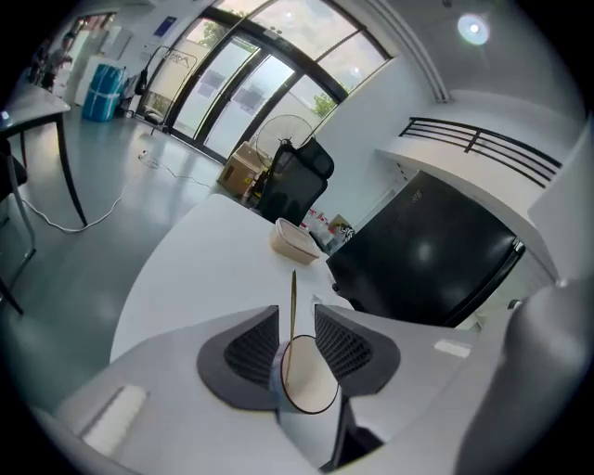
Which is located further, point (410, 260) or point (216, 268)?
point (410, 260)

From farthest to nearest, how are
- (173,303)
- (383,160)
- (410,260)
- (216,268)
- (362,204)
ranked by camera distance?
1. (362,204)
2. (383,160)
3. (410,260)
4. (216,268)
5. (173,303)

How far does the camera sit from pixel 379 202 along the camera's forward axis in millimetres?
3221

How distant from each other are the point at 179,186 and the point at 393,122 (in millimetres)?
3893

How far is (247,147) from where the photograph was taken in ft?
6.691

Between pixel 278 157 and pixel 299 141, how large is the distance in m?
2.185

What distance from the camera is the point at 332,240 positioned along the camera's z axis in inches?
118.45

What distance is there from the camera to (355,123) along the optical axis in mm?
2126

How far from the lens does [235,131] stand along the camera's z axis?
7.113ft

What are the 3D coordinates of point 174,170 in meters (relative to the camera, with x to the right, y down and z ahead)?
(-1.575, -0.867, 1.366)

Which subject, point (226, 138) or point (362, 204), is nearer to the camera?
point (226, 138)

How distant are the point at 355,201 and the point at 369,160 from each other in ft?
3.193

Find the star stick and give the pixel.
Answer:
(292, 312)

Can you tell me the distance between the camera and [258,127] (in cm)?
219.1

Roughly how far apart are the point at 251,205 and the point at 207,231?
6.535 feet

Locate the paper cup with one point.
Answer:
[307,375]

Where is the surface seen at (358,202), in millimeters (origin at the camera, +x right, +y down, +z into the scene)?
(1507, -830, 3149)

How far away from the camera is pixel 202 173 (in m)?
1.792

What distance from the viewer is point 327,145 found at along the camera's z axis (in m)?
2.345
